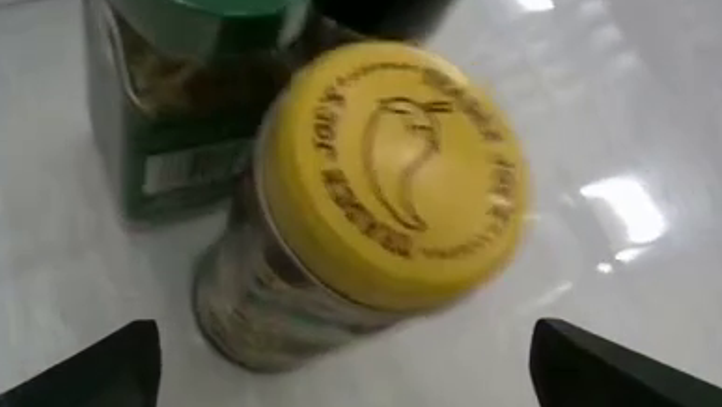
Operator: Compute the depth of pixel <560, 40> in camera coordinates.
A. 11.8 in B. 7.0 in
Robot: A. 11.8 in
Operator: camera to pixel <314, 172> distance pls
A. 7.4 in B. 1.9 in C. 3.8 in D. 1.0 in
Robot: C. 3.8 in
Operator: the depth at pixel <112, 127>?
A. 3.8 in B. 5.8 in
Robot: B. 5.8 in
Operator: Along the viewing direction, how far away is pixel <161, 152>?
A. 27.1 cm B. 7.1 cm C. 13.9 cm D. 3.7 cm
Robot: C. 13.9 cm
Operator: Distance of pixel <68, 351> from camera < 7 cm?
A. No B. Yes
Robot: A. No
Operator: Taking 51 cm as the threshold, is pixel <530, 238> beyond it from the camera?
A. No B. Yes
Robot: A. No
